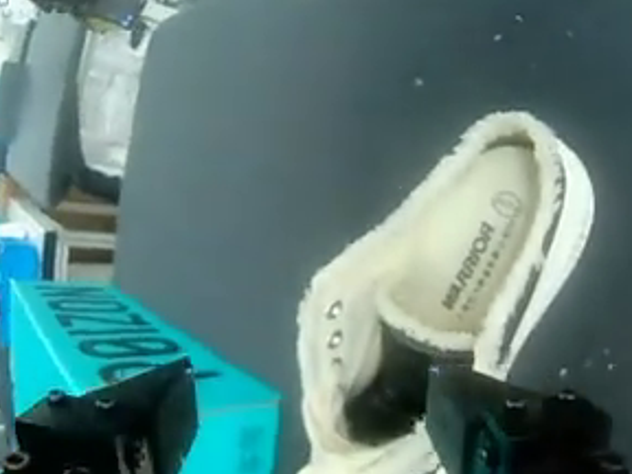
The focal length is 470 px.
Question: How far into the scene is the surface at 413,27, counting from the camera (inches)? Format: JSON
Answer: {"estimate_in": 11.4}

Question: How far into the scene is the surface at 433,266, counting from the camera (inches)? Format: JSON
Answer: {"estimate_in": 9.6}

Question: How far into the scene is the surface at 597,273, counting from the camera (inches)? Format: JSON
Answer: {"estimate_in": 8.1}

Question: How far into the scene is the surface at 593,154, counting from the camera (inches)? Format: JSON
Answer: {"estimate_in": 8.2}

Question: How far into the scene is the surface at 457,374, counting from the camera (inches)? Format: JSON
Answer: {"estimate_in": 3.9}

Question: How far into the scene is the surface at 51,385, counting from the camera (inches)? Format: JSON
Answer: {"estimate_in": 23.0}

